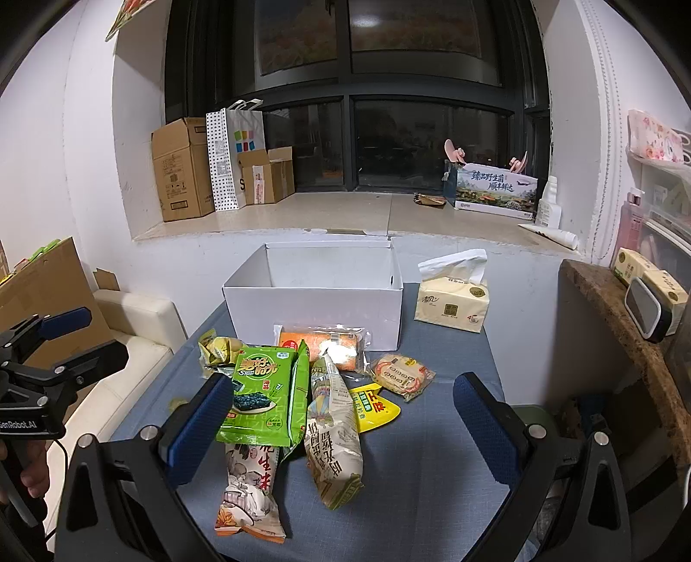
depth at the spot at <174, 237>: 70.7 centimetres
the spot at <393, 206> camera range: 79.4 centimetres
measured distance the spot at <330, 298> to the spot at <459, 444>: 27.4 centimetres
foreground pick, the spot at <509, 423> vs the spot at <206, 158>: The spot at <509, 423>
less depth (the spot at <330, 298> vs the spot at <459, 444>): The spot at <459, 444>
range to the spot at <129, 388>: 64.4 centimetres
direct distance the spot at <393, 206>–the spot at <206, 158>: 70.7 centimetres
